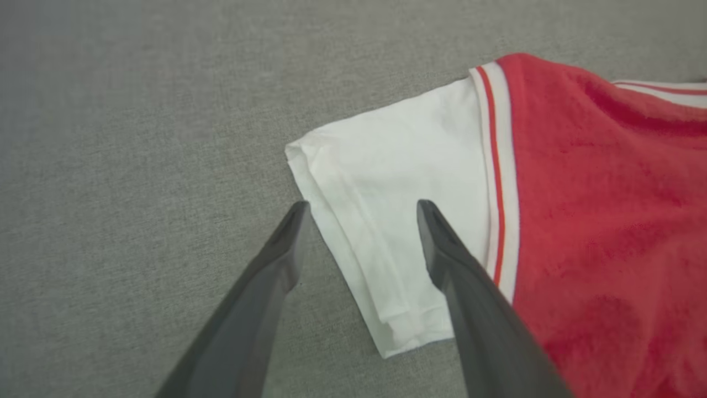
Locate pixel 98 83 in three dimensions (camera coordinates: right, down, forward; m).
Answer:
(-0.156, -0.065, 0.159)

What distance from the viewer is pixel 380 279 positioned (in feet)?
0.464

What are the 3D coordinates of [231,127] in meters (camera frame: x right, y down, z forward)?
(-0.071, -0.036, 0.156)

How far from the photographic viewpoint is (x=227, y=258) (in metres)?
0.140

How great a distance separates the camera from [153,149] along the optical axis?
0.493 ft

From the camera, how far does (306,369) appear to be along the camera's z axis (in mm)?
134

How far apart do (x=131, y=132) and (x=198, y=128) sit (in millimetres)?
38

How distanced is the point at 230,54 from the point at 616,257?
9.96 inches

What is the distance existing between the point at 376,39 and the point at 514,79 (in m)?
0.090

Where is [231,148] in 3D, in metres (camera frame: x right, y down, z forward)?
(-0.069, -0.023, 0.153)

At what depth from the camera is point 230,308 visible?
6.3 centimetres

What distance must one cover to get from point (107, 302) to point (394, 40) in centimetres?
22.5

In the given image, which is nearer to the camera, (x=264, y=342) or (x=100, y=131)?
(x=264, y=342)

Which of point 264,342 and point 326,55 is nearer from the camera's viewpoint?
point 264,342

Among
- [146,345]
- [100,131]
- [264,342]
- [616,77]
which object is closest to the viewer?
[264,342]

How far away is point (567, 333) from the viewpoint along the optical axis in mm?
128

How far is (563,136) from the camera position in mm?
150

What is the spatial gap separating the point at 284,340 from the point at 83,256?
0.114 m

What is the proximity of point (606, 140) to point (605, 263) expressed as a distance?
68 millimetres

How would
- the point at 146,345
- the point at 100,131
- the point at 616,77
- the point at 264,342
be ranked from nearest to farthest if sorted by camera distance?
the point at 264,342 < the point at 146,345 < the point at 100,131 < the point at 616,77

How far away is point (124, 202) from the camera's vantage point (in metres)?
0.143

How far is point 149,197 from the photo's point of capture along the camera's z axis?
0.144m

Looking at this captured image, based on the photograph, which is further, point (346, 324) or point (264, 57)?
point (264, 57)
